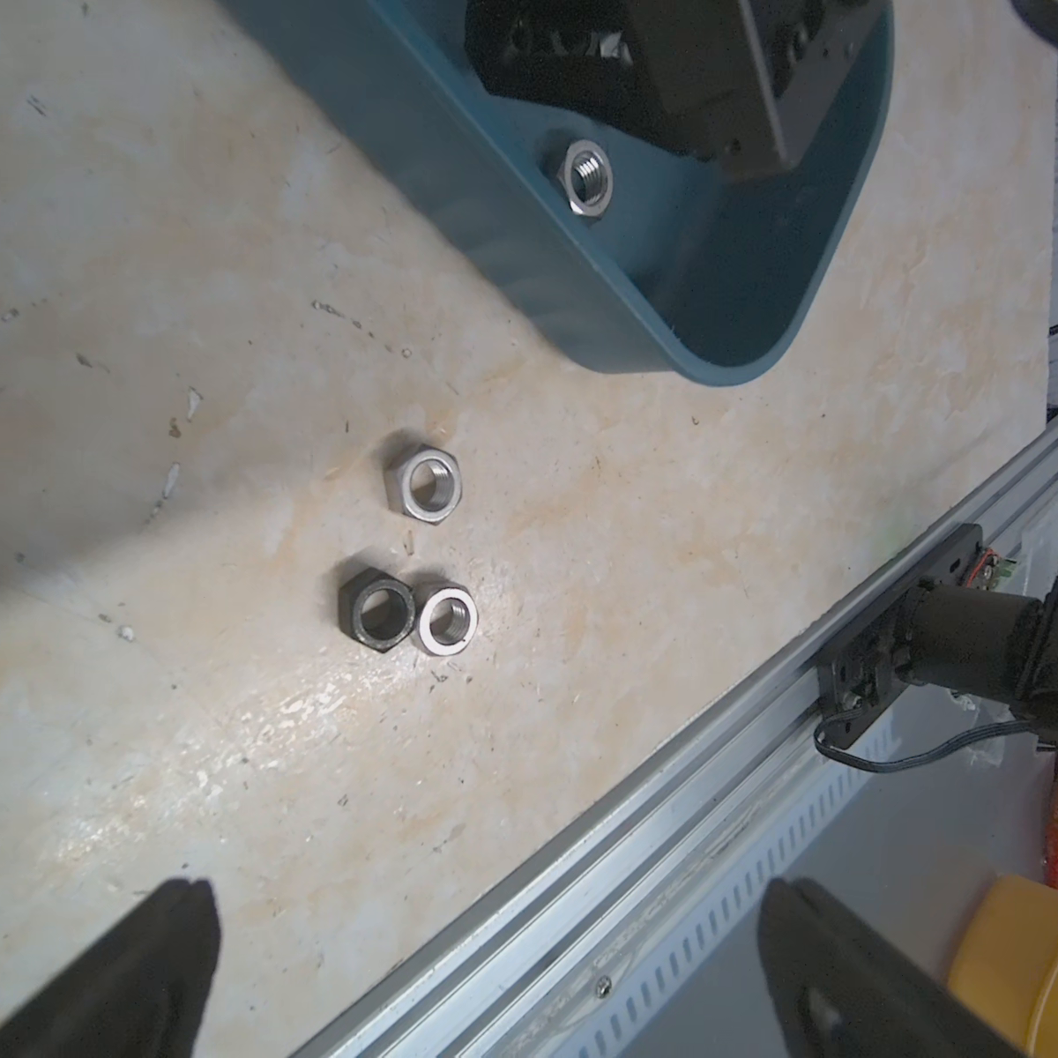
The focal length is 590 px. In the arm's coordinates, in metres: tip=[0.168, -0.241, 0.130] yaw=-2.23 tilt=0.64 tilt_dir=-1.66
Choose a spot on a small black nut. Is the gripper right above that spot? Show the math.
Small black nut: pixel (376, 622)
Spot straight below the gripper: (278, 679)
Error right in the picture ≈ 0.033 m
Error up in the picture ≈ 0.014 m
Picture right, in the arm's axes = (cos(yaw), sin(yaw)) = (cos(-2.23), sin(-2.23)) = (-0.612, -0.790)
Picture up, in the arm's axes = (-sin(yaw), cos(yaw)) = (0.790, -0.612)
Move = error right × picture right + error up × picture up = 0.033 × (-0.612, -0.790) + 0.014 × (0.790, -0.612) = (-0.009, -0.035) m
New position = tip + move = (0.168, -0.241) + (-0.009, -0.035) = (0.159, -0.276) m
Length of the move = √((-0.009)² + (-0.035)²) = 0.036 m
Lined up (within 0.02 m)? 0.036 ≥ 0.02, so no
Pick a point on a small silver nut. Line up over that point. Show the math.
Small silver nut: pixel (424, 479)
Spot straight below the gripper: (278, 679)
Error right in the picture ≈ 0.053 m
Error up in the picture ≈ 0.060 m
Picture right, in the arm's axes = (cos(yaw), sin(yaw)) = (cos(-2.23), sin(-2.23)) = (-0.612, -0.790)
Picture up, in the arm's axes = (-sin(yaw), cos(yaw)) = (0.790, -0.612)
Move = error right × picture right + error up × picture up = 0.053 × (-0.612, -0.790) + 0.060 × (0.790, -0.612) = (0.015, -0.079) m
New position = tip + move = (0.168, -0.241) + (0.015, -0.079) = (0.183, -0.320) m
Length of the move = √(0.015² + (-0.079)²) = 0.080 m
Lined up before the move (within 0.02 m)? 0.080 ≥ 0.02, so no
